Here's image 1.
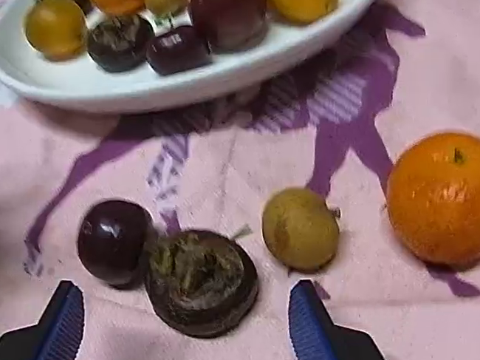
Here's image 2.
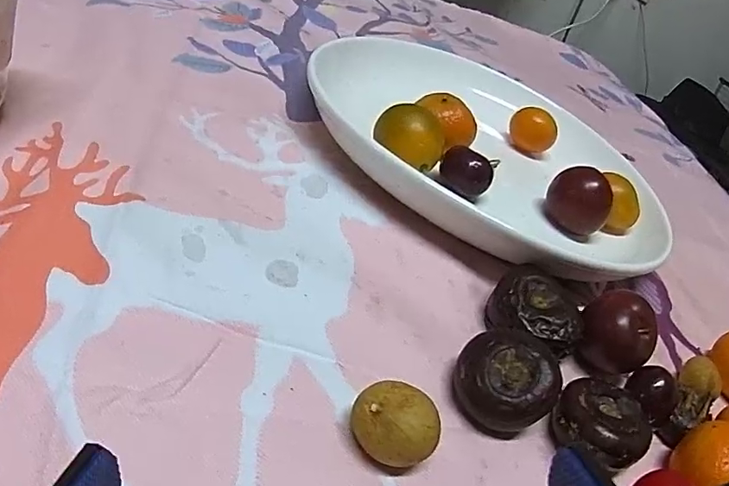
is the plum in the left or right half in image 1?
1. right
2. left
2.
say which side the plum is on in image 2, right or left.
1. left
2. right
2.
